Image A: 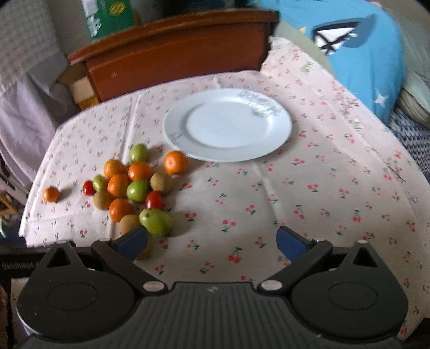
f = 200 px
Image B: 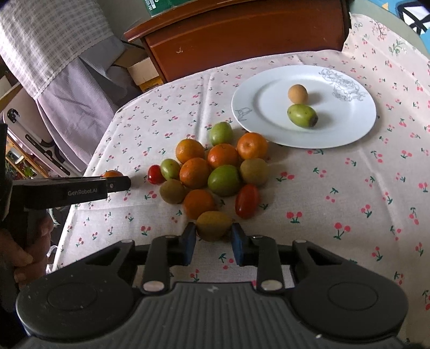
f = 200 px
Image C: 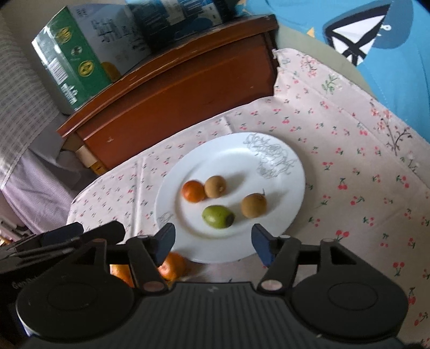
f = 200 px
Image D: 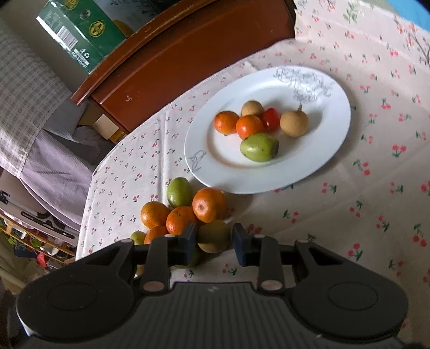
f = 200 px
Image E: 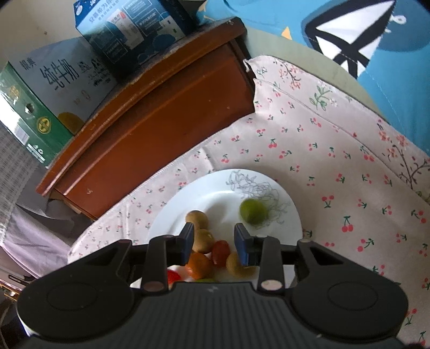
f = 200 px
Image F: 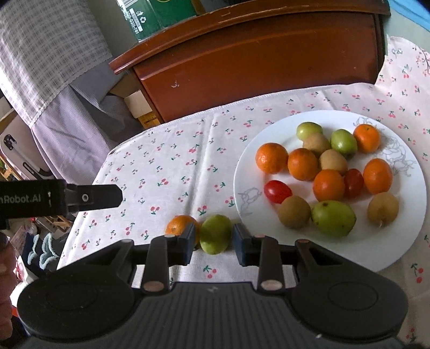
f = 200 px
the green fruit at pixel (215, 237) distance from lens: 140 mm
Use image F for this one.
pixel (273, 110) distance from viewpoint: 282 mm
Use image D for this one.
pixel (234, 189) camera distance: 180 mm
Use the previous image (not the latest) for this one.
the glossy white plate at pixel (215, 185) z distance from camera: 272 mm
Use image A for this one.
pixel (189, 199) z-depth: 241 mm
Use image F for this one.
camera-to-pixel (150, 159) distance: 321 mm
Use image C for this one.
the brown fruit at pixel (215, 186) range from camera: 248 mm
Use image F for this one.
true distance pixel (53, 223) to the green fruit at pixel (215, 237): 1109 mm
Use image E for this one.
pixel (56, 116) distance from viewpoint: 234 mm
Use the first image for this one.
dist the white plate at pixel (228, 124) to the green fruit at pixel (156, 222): 196 mm
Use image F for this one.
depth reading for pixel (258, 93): 314 mm
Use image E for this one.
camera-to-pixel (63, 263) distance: 506 mm
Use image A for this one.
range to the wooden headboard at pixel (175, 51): 377 mm
